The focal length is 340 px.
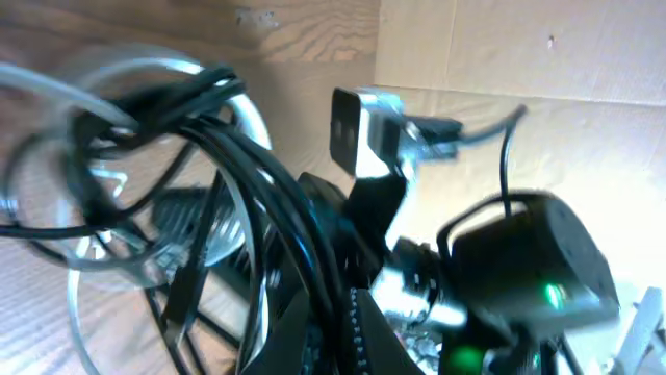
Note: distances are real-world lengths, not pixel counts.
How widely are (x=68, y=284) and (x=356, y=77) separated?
0.61 meters

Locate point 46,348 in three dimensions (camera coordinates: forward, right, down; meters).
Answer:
(0.220, -0.190, 0.105)

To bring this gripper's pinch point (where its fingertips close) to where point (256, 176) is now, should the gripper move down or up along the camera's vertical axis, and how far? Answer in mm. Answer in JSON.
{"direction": "up", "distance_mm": 37}

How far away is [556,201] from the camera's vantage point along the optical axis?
0.584 feet

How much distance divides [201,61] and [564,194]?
2.726 feet

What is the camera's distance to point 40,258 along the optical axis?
0.678 ft

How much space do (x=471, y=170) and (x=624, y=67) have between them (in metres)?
0.35

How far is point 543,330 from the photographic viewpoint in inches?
6.91

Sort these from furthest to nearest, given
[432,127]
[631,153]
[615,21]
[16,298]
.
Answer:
[631,153] > [615,21] > [16,298] > [432,127]

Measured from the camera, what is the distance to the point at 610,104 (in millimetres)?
697

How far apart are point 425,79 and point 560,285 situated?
0.73 metres

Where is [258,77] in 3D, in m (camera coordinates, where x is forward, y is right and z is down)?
(0.388, -0.088, -0.127)

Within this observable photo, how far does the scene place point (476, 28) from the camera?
2.406ft

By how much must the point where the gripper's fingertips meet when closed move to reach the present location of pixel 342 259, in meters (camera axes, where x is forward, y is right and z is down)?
(0.061, 0.004, -0.001)

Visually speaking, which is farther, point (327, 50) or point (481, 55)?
point (481, 55)

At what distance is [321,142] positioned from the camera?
598 mm

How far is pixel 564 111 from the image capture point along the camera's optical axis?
731 millimetres

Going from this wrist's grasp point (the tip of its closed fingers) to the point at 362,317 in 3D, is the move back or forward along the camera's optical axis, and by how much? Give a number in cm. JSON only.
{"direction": "back", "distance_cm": 1.9}

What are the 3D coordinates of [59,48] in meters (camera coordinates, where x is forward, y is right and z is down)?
(0.197, -0.162, -0.082)

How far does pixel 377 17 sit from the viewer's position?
0.77 meters

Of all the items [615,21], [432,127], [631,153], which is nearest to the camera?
[432,127]

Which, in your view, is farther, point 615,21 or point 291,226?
point 615,21

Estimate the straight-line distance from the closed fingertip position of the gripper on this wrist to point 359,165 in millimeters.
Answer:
78

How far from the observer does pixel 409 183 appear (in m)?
0.16

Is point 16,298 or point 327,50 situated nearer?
point 16,298

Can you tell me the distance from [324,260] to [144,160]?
0.23 metres

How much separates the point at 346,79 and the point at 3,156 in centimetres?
54.9
